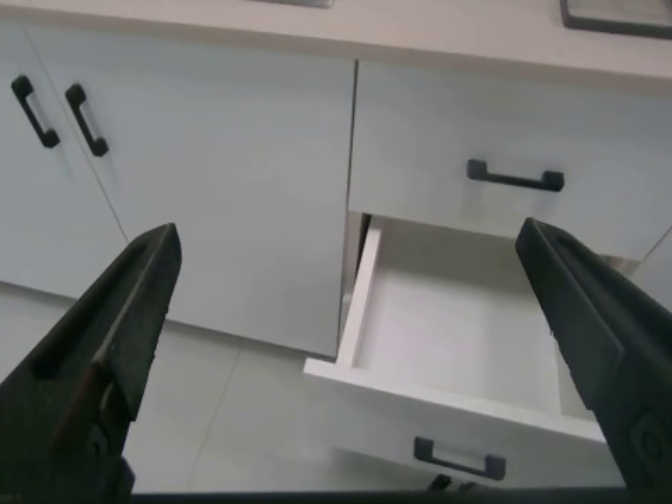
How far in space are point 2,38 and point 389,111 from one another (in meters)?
0.466

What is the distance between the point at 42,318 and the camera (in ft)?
3.716

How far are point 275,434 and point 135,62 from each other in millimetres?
765

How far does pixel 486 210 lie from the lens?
0.593 meters

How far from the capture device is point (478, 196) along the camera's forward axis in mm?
578

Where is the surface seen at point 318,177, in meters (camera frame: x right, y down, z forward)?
(-0.024, -0.098, 0.609)

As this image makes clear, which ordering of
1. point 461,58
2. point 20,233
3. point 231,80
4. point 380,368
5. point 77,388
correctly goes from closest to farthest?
point 77,388 < point 461,58 < point 231,80 < point 380,368 < point 20,233

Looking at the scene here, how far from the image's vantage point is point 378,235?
670 millimetres

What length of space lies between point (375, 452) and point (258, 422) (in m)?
0.453

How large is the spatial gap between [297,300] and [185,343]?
1.351 ft

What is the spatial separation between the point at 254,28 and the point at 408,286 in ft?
1.556

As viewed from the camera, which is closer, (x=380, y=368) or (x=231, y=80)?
(x=231, y=80)

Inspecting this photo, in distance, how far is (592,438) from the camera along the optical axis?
46.1 cm

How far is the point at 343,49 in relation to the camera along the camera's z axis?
1.489 feet

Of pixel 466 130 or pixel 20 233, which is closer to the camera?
pixel 466 130

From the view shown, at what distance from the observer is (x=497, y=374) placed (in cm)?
69.2

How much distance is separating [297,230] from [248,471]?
545 millimetres

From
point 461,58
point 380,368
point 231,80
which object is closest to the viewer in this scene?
point 461,58

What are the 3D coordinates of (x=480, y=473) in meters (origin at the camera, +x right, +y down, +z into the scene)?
(0.165, 0.254, 0.539)

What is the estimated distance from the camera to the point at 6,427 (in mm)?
68

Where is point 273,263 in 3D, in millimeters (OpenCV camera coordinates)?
(-106, 19, 775)

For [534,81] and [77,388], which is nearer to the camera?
[77,388]

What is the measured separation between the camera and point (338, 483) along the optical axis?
924 millimetres
